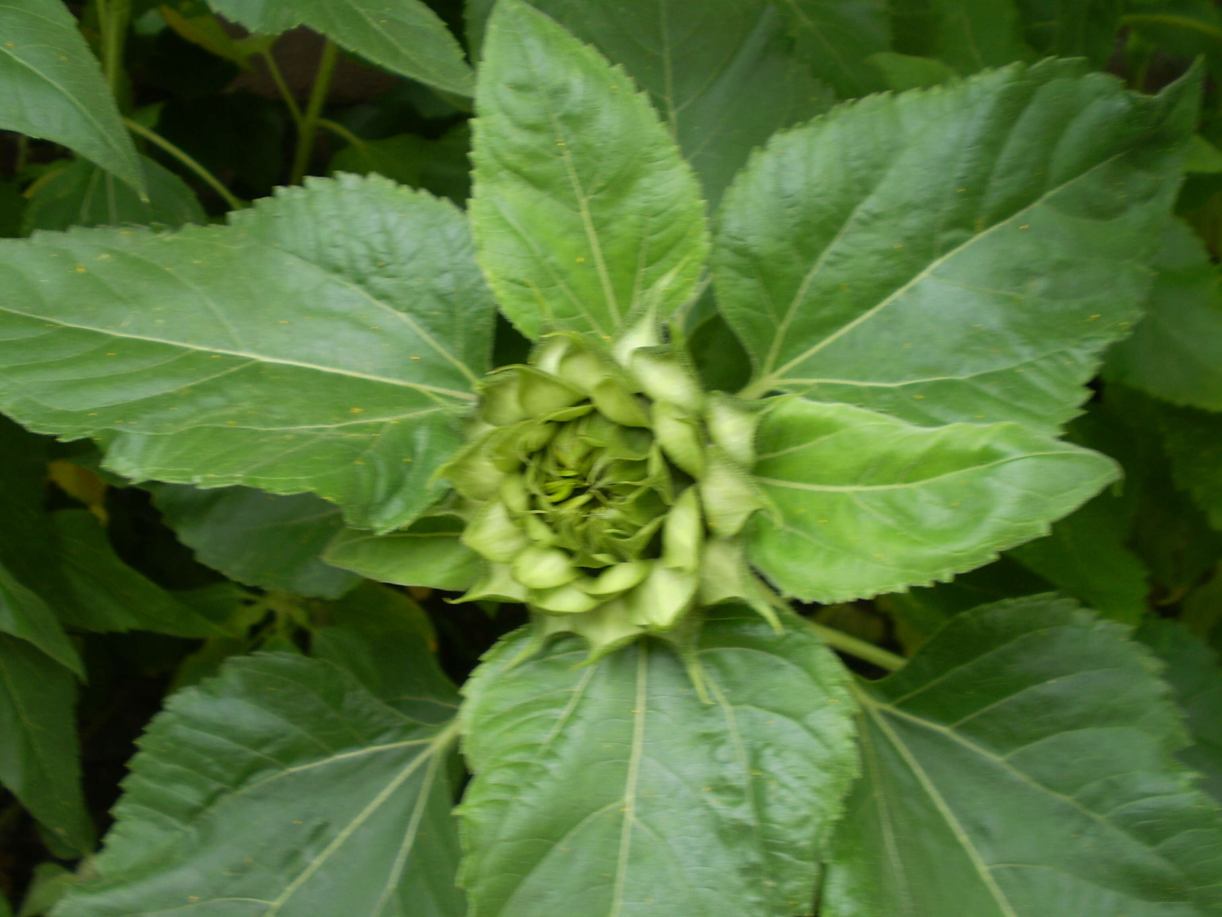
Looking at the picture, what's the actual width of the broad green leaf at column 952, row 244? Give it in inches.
3.8 in.

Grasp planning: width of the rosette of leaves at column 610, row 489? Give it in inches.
2.8 in.

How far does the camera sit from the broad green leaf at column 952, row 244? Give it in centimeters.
37.0 cm.

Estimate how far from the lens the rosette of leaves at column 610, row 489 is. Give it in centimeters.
33.8 cm.

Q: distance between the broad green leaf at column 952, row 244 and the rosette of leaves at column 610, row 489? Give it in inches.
4.7 in.

